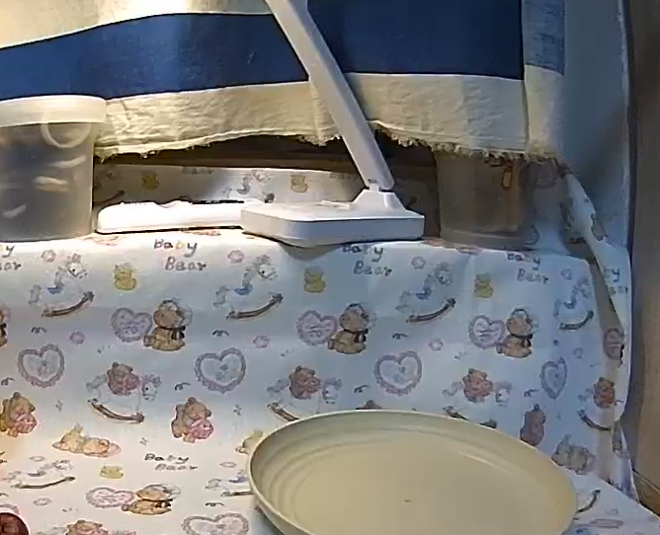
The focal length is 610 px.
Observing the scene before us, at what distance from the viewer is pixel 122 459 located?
1.238 ft

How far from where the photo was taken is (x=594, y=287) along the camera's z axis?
477 millimetres

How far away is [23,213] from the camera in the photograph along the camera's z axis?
1.330 feet

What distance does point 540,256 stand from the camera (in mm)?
471

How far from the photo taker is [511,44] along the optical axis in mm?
391

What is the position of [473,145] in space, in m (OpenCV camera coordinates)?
(0.102, -0.086, 0.412)

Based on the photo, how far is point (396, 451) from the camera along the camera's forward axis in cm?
40.1

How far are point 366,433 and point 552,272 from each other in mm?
199

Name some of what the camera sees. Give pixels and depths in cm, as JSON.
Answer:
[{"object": "plate", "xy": [411, 492], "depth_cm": 35.3}]

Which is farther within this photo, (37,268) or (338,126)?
(338,126)

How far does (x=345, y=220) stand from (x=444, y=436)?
0.557 feet

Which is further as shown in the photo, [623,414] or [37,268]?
[623,414]

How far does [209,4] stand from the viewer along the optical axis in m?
0.460

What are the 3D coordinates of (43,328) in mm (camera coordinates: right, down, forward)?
(-204, 40, 400)

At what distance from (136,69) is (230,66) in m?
0.083

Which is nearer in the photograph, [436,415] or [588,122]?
[436,415]

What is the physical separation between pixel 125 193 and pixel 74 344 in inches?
6.49

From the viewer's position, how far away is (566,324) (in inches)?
18.41
